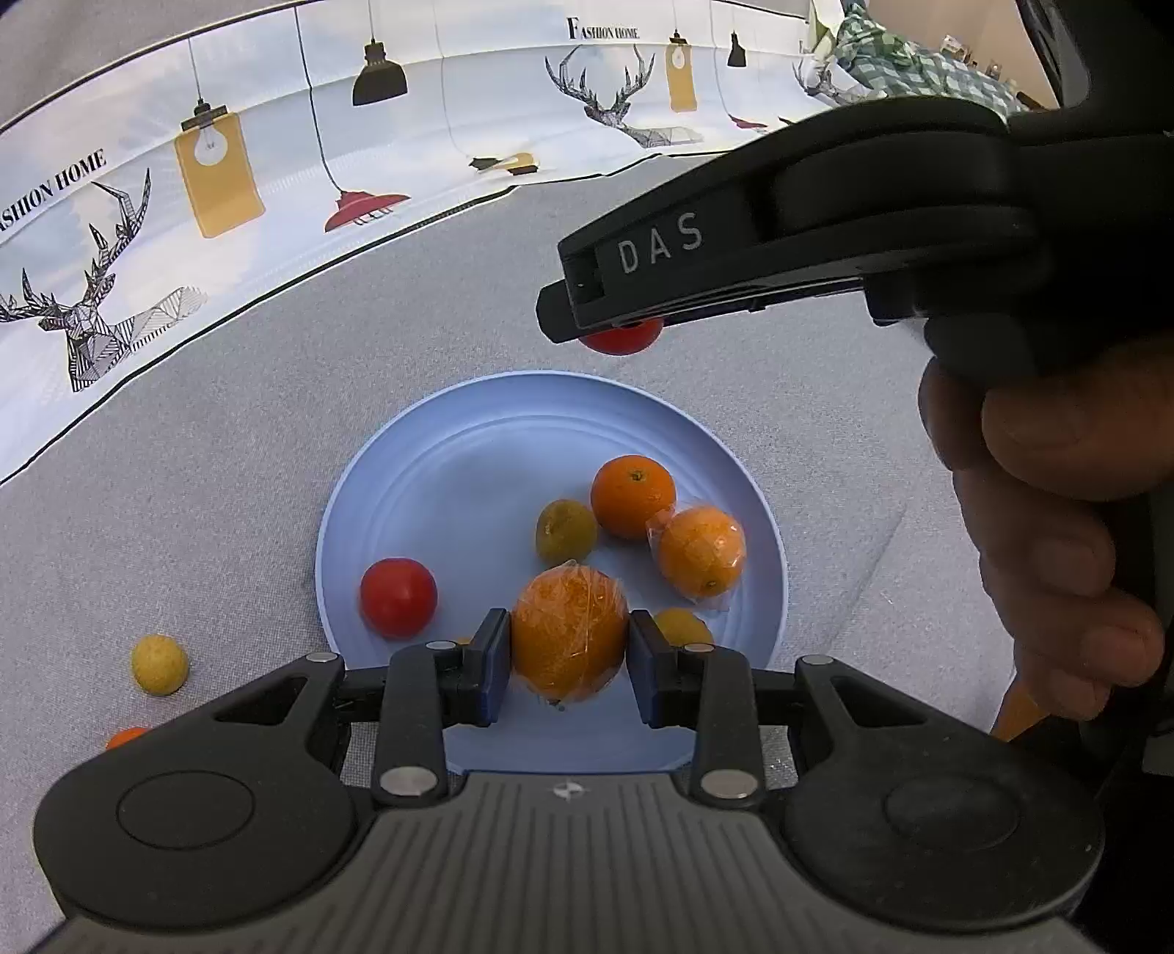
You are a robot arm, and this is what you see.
<question>If the arm picks up objects in order from the left of the image to the right, which does it grab first, the red tomato at (398, 596) or the bare orange at (633, 496)?</question>
<answer>the red tomato</answer>
<question>Which way in the image would the bare orange at (633, 496) need to slide to cover the red tomato at (398, 596), right or left?</question>
<answer>left</answer>
<question>Trimming the image from the bottom edge upward, which of the bare orange at (633, 496) or the small yellow ball-like fruit at (158, 665) stays visible longer?</question>
<answer>the bare orange</answer>
